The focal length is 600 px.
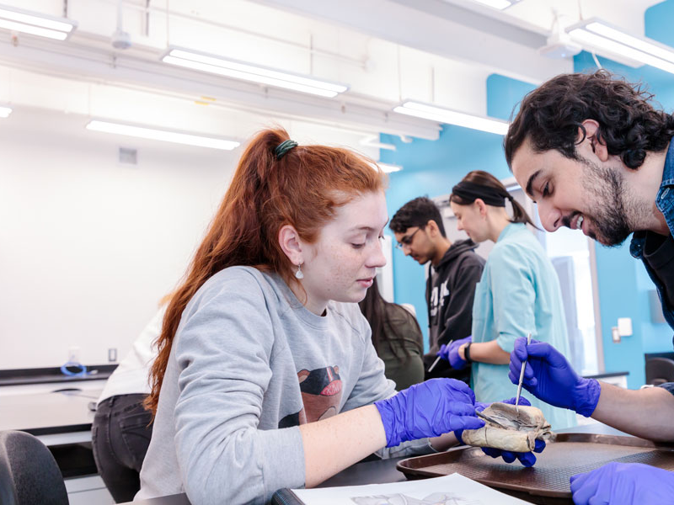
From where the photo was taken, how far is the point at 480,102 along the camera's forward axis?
20.3ft

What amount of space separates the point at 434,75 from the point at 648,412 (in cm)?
544

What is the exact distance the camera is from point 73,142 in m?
5.69

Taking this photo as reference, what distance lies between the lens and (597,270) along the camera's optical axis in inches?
193

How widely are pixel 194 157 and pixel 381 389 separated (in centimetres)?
541

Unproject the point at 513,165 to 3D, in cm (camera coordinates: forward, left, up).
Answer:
(140, -42, 21)

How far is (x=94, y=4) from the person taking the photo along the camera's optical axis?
15.0 feet

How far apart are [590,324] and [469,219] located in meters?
3.17

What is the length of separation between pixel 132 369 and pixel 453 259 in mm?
1488

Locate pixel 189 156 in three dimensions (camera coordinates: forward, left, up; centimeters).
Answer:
(632, 155, 101)

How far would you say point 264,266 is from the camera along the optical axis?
1.22m

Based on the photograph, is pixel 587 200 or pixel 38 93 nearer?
pixel 587 200

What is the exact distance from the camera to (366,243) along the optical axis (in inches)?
47.5

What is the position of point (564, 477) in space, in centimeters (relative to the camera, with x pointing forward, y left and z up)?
(93, -36, -36)

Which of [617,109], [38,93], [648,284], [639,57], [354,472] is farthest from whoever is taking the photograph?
[38,93]

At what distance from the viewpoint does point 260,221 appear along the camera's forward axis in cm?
123

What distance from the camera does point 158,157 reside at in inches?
242

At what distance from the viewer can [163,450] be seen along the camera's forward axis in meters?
1.08

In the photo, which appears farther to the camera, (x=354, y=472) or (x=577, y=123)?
(x=577, y=123)

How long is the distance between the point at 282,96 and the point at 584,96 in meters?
4.74

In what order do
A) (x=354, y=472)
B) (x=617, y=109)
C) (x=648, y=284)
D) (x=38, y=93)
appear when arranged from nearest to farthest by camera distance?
1. (x=354, y=472)
2. (x=617, y=109)
3. (x=648, y=284)
4. (x=38, y=93)

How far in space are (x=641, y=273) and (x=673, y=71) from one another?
1518 millimetres

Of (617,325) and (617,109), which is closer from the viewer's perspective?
(617,109)
